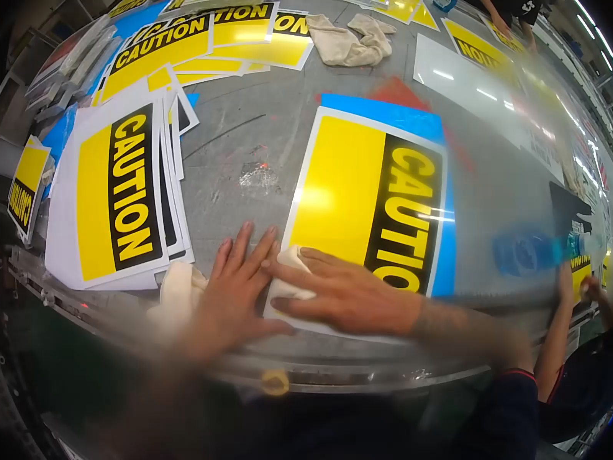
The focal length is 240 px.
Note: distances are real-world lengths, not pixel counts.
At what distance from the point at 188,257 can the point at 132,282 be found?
0.426 feet

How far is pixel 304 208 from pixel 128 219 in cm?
31.1

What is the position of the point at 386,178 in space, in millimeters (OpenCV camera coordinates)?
(127, -82, 352)

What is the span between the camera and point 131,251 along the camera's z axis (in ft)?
1.05

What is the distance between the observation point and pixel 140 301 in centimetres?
31.7

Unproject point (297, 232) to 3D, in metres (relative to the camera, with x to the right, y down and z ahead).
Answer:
(-0.013, 0.004, 0.337)

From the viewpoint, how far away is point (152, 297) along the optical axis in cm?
32.1

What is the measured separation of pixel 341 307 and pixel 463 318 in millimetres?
178

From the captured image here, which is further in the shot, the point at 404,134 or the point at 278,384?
the point at 404,134

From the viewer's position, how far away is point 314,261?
0.31 metres

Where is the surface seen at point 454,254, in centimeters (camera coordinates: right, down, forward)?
(25.4, 4.1, 34.6)

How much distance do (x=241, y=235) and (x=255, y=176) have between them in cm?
9.6

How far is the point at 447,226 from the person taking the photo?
349mm

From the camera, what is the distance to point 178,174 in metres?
0.34

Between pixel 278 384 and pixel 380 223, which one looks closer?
pixel 278 384

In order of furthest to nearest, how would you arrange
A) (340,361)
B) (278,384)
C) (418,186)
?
(418,186) → (340,361) → (278,384)

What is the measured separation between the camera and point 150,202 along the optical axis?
1.095 ft

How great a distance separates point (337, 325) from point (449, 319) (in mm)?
155

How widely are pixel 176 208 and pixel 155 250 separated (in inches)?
3.04

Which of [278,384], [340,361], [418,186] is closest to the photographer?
[278,384]

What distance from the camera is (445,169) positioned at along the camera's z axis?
36.2cm

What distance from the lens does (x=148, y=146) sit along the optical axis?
0.34 m
